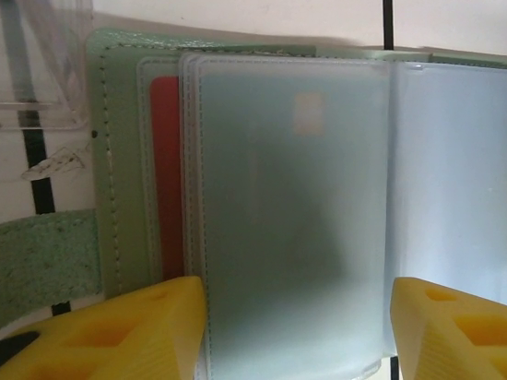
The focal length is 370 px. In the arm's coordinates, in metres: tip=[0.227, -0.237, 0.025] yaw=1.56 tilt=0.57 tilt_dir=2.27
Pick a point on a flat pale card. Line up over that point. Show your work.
Flat pale card: at (294, 214)
Going straight down, the gripper lands at: (286, 283)
Offset right in the picture ≈ 0.002 m
Offset up in the picture ≈ 0.019 m
Picture right, in the arm's axes = (cos(yaw), sin(yaw)) = (cos(1.56), sin(1.56)) = (0.011, 1.000)
Picture up, in the arm's axes = (-sin(yaw), cos(yaw)) = (-1.000, 0.011)
Move = offset right × picture right + offset up × picture up = 0.002 × (0.011, 1.000) + 0.019 × (-1.000, 0.011) = (-0.019, 0.002) m
Goal = tip + move = (0.227, -0.237) + (-0.019, 0.002) = (0.208, -0.235) m
Length of the move = √((-0.019)² + 0.002²) = 0.019 m
Lined up to begin with (within 0.02 m)? 0.019 < 0.02, so yes
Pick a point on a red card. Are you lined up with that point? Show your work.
Red card: at (167, 178)
Going straight down, the gripper lands at: (286, 283)
Offset right in the picture ≈ -0.029 m
Offset up in the picture ≈ 0.030 m
Picture right, in the arm's axes = (cos(yaw), sin(yaw)) = (cos(1.56), sin(1.56)) = (0.011, 1.000)
Picture up, in the arm's axes = (-sin(yaw), cos(yaw)) = (-1.000, 0.011)
Move = offset right × picture right + offset up × picture up = -0.029 × (0.011, 1.000) + 0.030 × (-1.000, 0.011) = (-0.030, -0.029) m
Goal = tip + move = (0.227, -0.237) + (-0.030, -0.029) = (0.197, -0.266) m
Length of the move = √((-0.030)² + (-0.029)²) = 0.042 m
Lined up (within 0.02 m)? 0.042 ≥ 0.02, so no
